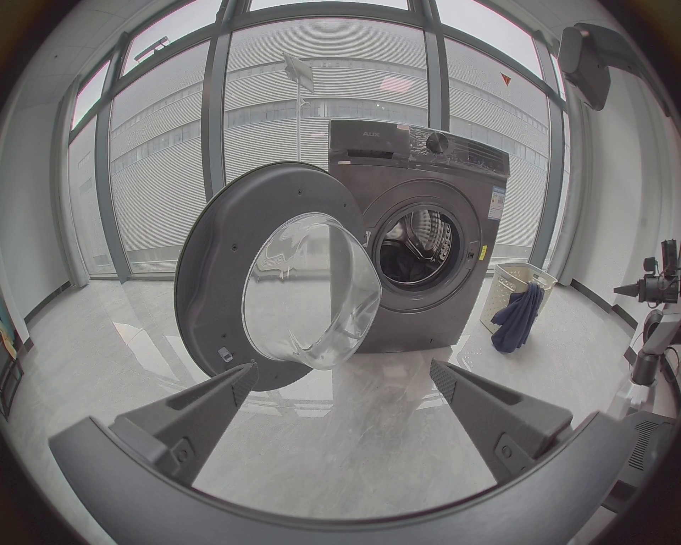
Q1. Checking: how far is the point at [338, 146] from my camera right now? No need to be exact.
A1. ~16 in

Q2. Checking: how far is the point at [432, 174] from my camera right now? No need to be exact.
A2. ~18 in

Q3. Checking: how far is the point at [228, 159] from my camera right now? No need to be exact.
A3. ~41 in

